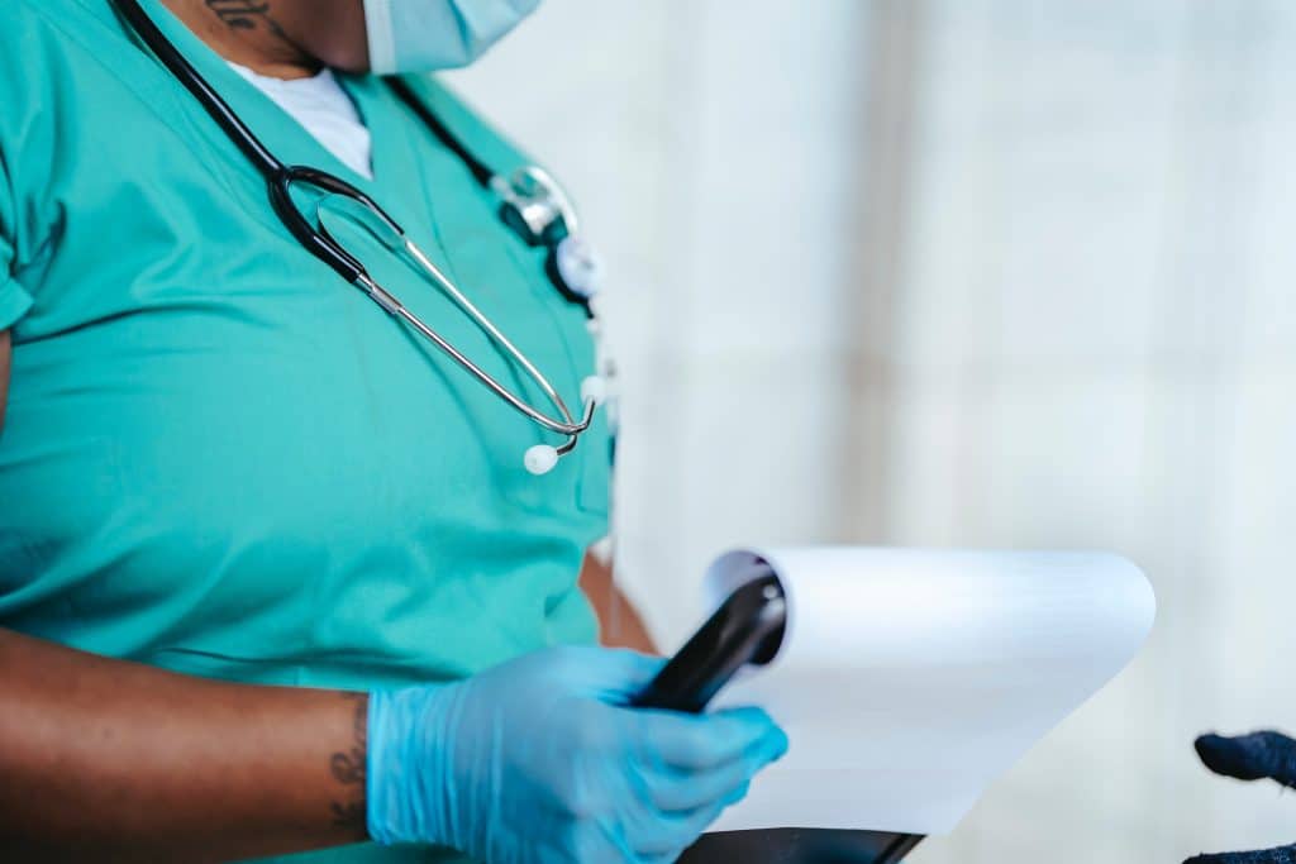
Please tell me the depth of the white paper as seen from the camera. Reply in plain English.
=> Estimated at 29.7 inches.
So how far is the white paper at x=924, y=672 from the point at x=349, y=27? Reply in plain English.
=> Around 19.4 inches.
For this image, determine the depth of the point at x=966, y=641. Reply in plain English.
=> It's about 29.7 inches away.
Find which of the point at x=208, y=449 and the point at x=349, y=27 lies farther from the camera. Reply in plain English.
=> That's the point at x=349, y=27.
What's the range from the camera to the point at x=432, y=370? Reply in plain English.
=> 35.3 inches, roughly.
